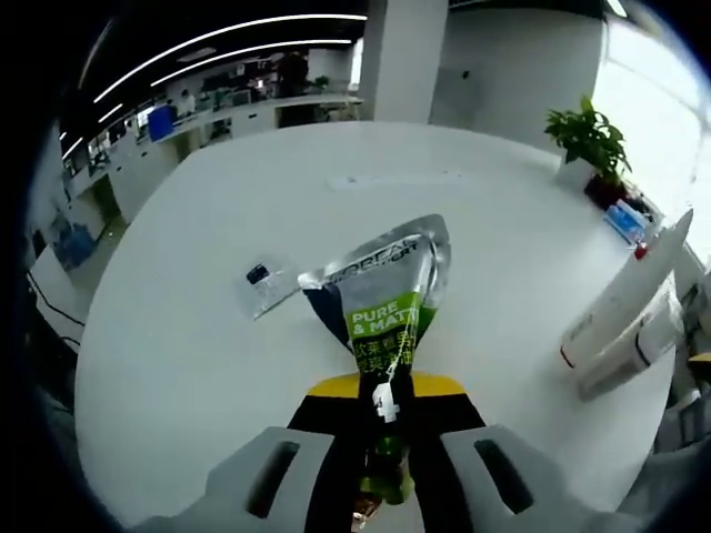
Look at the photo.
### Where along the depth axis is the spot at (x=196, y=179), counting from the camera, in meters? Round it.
Approximately 0.39 meters

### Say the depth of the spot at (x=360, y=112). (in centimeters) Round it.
Approximately 227 centimeters

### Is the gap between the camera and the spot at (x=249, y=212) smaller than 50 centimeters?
Yes

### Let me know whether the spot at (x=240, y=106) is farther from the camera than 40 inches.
Yes

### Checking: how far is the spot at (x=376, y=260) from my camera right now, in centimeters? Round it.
Approximately 15 centimeters

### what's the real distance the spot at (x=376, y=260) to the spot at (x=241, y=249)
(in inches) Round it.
Approximately 7 inches

